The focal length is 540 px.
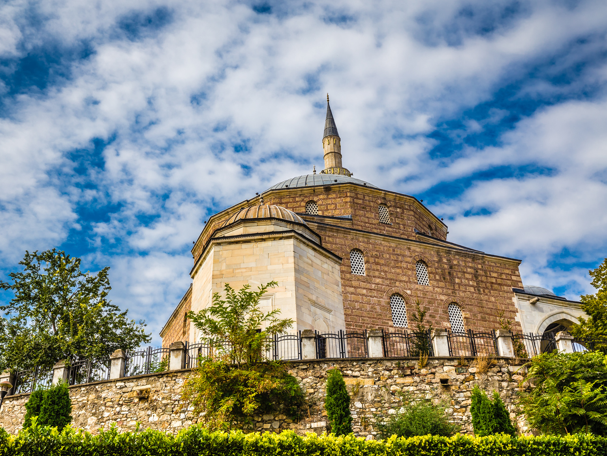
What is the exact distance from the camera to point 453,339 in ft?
58.2

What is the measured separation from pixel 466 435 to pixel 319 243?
8054 millimetres

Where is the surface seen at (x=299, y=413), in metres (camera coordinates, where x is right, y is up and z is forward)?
(-0.09, -3.74, 10.87)

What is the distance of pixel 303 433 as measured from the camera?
10.6 m

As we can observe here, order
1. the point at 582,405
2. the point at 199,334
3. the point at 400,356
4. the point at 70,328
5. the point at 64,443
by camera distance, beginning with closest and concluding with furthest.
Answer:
the point at 64,443 → the point at 582,405 → the point at 400,356 → the point at 199,334 → the point at 70,328

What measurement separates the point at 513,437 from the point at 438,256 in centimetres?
1176

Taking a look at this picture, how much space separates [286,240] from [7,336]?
10366 mm

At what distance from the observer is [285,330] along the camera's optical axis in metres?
13.2

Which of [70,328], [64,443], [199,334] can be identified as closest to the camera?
[64,443]

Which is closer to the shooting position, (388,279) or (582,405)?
(582,405)

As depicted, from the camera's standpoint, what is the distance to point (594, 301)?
17381 mm

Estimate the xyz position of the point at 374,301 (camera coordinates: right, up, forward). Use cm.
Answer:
(243, -252, 1840)

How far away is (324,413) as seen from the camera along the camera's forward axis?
35.8 ft

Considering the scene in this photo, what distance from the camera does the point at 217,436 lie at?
7.99m

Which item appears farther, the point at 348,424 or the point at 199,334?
the point at 199,334

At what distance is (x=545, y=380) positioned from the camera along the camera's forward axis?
10.9 m

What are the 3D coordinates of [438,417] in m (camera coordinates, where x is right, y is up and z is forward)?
(2.59, -3.66, 10.46)

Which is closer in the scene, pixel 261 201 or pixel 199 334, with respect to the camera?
pixel 199 334

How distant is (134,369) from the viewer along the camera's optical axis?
527 inches

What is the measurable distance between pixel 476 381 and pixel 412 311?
279 inches

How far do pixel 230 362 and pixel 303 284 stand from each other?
4144 millimetres

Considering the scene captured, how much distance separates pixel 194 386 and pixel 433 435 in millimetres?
4701

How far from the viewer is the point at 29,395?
13173 millimetres
